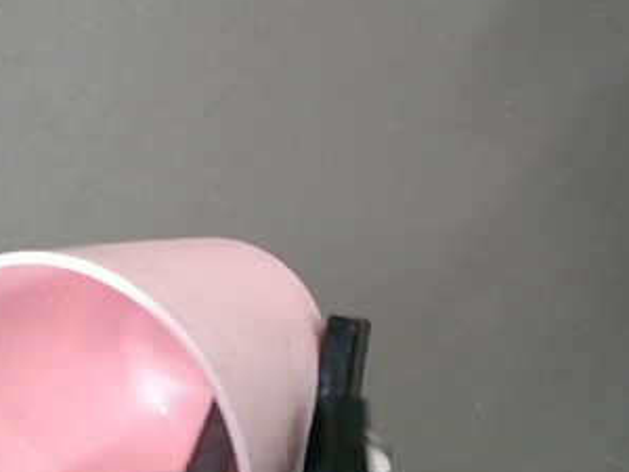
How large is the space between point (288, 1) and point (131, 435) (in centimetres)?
34.8

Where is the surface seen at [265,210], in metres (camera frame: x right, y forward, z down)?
(-0.034, 0.560, -0.018)

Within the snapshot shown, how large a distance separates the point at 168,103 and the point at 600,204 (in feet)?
0.97

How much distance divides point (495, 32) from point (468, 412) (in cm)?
28.4

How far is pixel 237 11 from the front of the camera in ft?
1.65

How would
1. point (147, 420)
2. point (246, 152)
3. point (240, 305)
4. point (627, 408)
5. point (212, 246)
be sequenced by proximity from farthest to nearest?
point (627, 408)
point (246, 152)
point (147, 420)
point (212, 246)
point (240, 305)

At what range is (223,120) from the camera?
534mm

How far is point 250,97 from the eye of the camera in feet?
1.72

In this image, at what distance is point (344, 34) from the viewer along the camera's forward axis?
19.87 inches

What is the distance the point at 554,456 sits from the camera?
0.62m

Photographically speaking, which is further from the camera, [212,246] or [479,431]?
[479,431]

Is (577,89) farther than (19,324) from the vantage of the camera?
Yes

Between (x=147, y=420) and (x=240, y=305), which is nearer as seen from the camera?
(x=240, y=305)

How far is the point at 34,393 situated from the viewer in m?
0.20

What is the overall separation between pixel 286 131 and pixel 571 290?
0.749 ft

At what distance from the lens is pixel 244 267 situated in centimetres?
17.8

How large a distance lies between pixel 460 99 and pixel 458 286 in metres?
0.14

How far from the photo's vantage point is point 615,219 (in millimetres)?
546

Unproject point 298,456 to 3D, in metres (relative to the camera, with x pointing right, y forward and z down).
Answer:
(-0.003, 0.164, 0.043)

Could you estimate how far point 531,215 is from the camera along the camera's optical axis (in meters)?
0.55

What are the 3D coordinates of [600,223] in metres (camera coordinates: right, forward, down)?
(0.194, 0.548, -0.009)

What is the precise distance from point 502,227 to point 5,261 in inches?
17.35

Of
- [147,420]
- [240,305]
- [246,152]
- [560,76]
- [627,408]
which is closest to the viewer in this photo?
[240,305]
